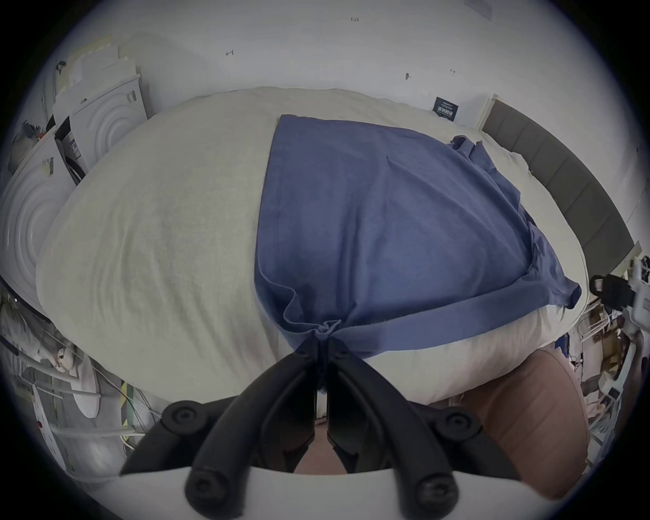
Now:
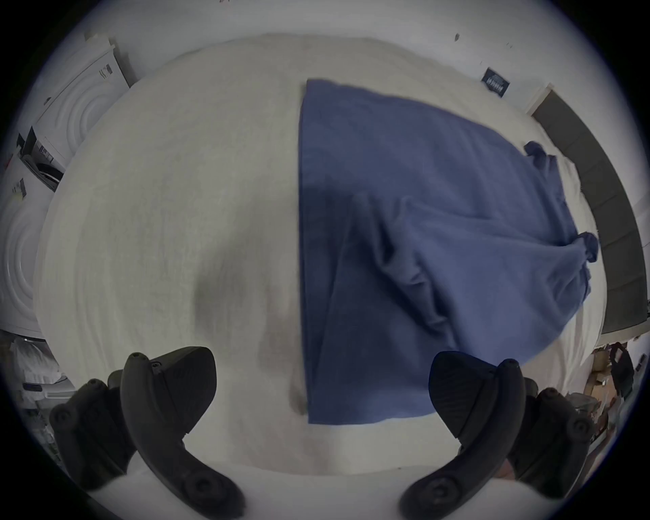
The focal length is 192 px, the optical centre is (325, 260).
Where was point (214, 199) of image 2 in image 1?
[231, 162]
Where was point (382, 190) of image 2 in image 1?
[313, 156]
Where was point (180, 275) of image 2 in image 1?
[207, 186]
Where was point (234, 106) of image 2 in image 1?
[241, 130]
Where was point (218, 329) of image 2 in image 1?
[223, 200]
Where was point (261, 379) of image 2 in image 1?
[239, 218]
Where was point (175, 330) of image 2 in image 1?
[196, 206]
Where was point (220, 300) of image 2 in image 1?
[228, 191]
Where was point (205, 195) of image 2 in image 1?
[226, 161]
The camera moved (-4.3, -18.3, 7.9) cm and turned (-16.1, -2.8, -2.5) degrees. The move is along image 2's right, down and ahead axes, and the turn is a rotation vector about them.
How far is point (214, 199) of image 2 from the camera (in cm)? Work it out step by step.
Match in image 1: (231, 162)
Lens distortion: too large to triangulate
Depth by eye ≈ 13.2 cm
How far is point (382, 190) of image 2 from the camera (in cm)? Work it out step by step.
Match in image 1: (313, 156)
Lens distortion: too large to triangulate
Depth by eye ≈ 14.2 cm
